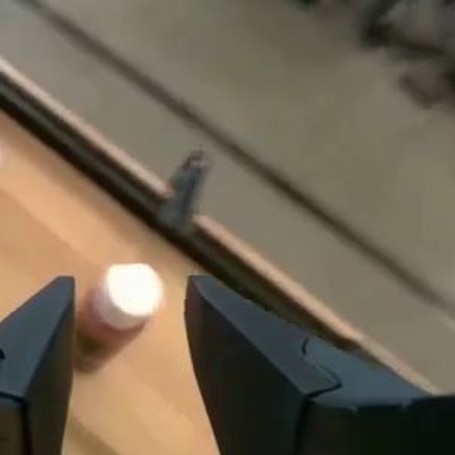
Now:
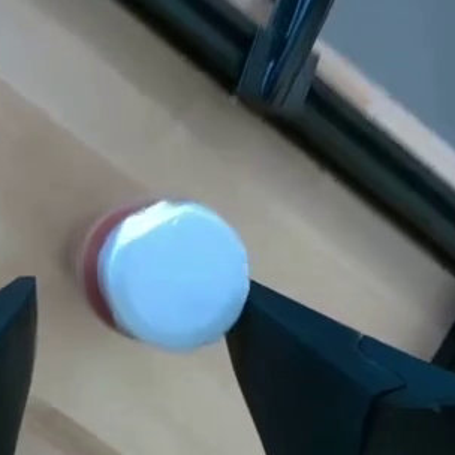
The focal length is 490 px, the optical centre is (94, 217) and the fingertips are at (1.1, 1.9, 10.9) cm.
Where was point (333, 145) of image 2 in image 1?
[205, 254]
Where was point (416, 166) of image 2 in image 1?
[250, 267]
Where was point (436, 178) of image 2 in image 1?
[262, 274]
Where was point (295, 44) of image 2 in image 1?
[183, 202]
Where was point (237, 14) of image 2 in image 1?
[156, 192]
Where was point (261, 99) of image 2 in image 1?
[167, 228]
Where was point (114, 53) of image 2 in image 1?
[93, 207]
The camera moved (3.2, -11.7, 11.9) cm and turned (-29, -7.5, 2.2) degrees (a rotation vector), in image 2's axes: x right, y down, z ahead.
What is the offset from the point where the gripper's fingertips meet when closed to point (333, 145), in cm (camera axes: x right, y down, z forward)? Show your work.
Same point in image 1: (205, 254)
Lens distortion: small
Without the rotation = (205, 254) rotated by (29, 7.5, -2.2) degrees = (288, -19)
Disparity in y = -19 - 145 = -164 px
Pixels from centre = -19 - 217 = -236 px
Depth = (focal length * move down - pixels from centre * move ahead) / disparity = (490 * (-11.7) - (-236) * 11.9) / (-164) = (-5733 - (-2808.4)) / (-164) = -2924.6 / (-164) = 17.8 cm
Right of the camera = (x - centre x) * depth / focal length = (333 - 94) * 17.8 / 490 = 8.7 cm
Down from the camera = (y - centre y) * depth / focal length = (145 - 217) * 17.8 / 490 = -2.6 cm
Offset = (right, down, depth) - fingertips = (8.7, -2.6, 17.8) - (1.1, 1.9, 10.9) = (7.6, -4.5, 6.9) cm
Is that point where the fingertips would close? no
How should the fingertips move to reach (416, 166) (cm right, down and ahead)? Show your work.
Same point in image 1: (250, 267)
Lens distortion: small
Without the rotation = (250, 267) rotated by (29, 7.5, -2.2) degrees = (340, -6)
Disparity in y = -6 - 166 = -172 px
Pixels from centre = -6 - 217 = -223 px
Depth = (focal length * move down - pixels from centre * move ahead) / disparity = (490 * (-11.7) - (-223) * 11.9) / (-172) = (-5733 - (-2653.7)) / (-172) = -3079.3 / (-172) = 17.9 cm
Right of the camera = (x - centre x) * depth / focal length = (416 - 94) * 17.9 / 490 = 11.8 cm
Down from the camera = (y - centre y) * depth / focal length = (166 - 217) * 17.9 / 490 = -1.9 cm
Offset = (right, down, depth) - fingertips = (11.8, -1.9, 17.9) - (1.1, 1.9, 10.9) = (10.7, -3.8, 7.0) cm
Is that point where the fingertips would close? no
